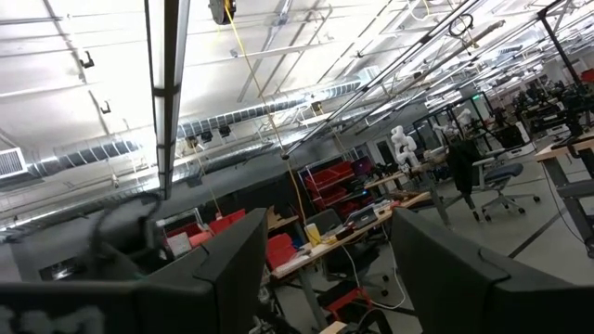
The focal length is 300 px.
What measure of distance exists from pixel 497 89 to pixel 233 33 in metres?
4.36

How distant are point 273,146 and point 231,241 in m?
4.99

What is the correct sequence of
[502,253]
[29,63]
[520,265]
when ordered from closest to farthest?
[520,265] < [29,63] < [502,253]

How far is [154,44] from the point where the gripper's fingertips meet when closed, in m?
1.77

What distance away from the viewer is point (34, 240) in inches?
160.77

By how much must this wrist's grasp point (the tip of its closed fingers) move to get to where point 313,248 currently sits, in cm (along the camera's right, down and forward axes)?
(12.1, 67.5, 250.4)

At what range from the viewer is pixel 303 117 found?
5.13 metres

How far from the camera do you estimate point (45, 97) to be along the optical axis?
8.628 ft

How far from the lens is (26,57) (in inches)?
85.51

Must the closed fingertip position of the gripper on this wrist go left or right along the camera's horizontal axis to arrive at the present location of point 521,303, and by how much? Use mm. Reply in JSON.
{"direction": "right", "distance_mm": 27}

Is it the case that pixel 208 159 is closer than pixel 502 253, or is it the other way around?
pixel 502 253

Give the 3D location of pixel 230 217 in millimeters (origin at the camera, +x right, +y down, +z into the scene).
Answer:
(-523, 377, 2313)

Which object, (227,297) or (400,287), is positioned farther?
(400,287)

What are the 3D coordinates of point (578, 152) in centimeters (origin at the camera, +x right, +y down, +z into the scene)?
(192.5, -11.2, 202.9)

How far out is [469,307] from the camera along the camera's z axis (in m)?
0.06

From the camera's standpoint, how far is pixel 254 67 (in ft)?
11.70

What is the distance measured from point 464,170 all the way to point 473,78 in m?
2.16

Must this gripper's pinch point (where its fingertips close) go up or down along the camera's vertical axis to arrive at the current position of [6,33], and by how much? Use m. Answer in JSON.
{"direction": "up", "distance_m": 0.909}

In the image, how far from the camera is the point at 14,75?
2.27 metres

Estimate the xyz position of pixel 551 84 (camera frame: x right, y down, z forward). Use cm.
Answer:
(395.7, -131.1, 461.1)

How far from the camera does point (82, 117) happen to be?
3.07 metres

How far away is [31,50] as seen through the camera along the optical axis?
2.13m

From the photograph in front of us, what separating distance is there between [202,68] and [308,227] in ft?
6.51

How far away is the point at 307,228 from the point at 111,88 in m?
2.29

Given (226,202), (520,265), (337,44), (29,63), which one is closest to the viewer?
(520,265)

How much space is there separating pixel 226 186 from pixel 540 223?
4029 millimetres

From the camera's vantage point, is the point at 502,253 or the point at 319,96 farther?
the point at 319,96
